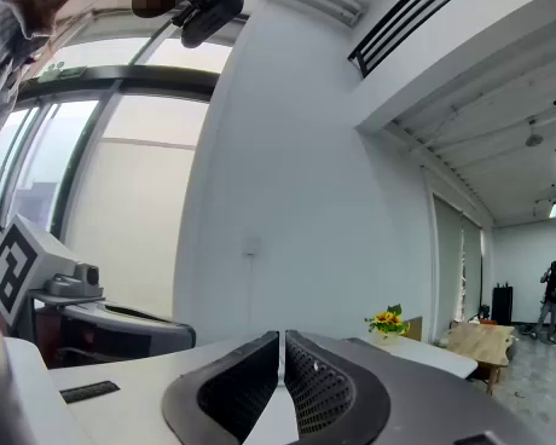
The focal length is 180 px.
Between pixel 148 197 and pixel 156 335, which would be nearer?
pixel 156 335

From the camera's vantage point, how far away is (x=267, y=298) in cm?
92.5

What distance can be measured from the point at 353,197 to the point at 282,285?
81.8 cm

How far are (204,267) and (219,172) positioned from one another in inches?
20.53

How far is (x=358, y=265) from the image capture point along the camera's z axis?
3.876 feet

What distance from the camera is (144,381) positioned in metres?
0.04

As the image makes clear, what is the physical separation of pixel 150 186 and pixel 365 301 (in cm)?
171.1

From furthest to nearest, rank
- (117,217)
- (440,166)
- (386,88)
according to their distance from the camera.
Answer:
(440,166) → (386,88) → (117,217)

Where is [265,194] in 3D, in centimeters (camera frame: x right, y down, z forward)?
(-7.3, -16.4, 105.1)

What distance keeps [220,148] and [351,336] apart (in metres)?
1.46

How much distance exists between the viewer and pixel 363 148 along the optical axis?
145.2 centimetres

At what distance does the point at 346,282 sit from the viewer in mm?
1118

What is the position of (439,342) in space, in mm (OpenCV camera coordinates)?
(1512, 1071, 1133)

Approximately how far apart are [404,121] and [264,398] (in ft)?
7.47

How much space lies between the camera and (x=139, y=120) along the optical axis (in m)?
1.22

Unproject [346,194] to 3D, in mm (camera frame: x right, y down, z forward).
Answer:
(487, -209, 1268)

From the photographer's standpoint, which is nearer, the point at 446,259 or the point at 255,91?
the point at 255,91

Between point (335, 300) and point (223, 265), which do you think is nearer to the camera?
point (223, 265)

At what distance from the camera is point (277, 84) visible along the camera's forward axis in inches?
50.28

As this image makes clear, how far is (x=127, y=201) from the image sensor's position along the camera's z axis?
104.8 cm

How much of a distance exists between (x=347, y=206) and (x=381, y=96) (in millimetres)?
929

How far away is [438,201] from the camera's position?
7.171 feet

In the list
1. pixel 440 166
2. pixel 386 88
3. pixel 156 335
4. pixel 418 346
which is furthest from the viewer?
pixel 440 166
